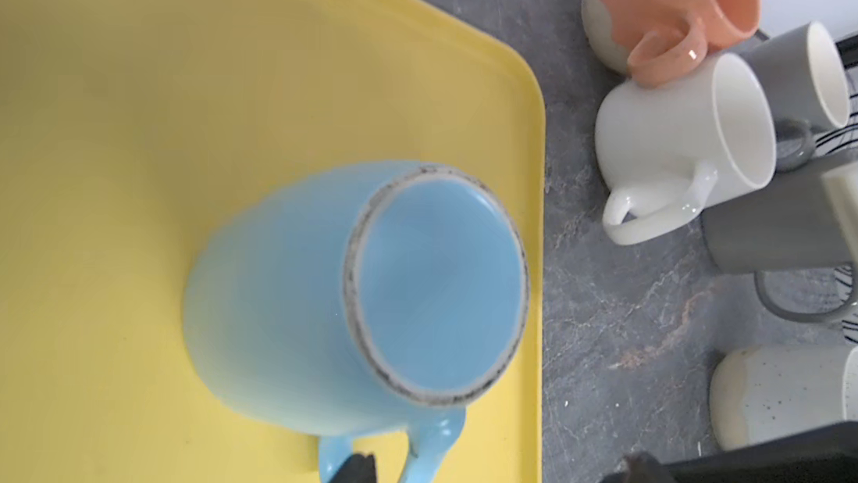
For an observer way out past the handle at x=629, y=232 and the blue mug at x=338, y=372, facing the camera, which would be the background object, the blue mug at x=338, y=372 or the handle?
the blue mug
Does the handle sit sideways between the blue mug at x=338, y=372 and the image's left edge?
no
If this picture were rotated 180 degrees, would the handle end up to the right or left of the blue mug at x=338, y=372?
left
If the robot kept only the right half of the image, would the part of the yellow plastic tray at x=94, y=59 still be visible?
no
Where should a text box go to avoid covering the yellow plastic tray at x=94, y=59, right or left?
right
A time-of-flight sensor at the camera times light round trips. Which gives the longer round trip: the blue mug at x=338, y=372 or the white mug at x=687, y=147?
the white mug
